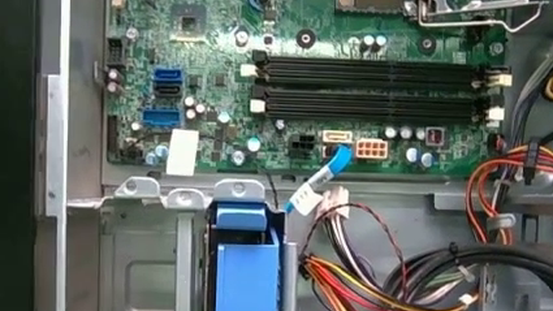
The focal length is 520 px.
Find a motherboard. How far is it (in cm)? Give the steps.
Pixel: (269, 34)
Edge pixels: (106, 27), (504, 34)
Size in pixels = √((504 − 106)² + (34 − 27)²) = 398 px
Real size ≈ 24.6 cm
Depth = focal length × real size ÷ size in pixels = 520 × 24.6 ÷ 398 = 32.1 cm
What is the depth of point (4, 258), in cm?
15.8
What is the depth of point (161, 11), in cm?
31.2
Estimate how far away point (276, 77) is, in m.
0.310
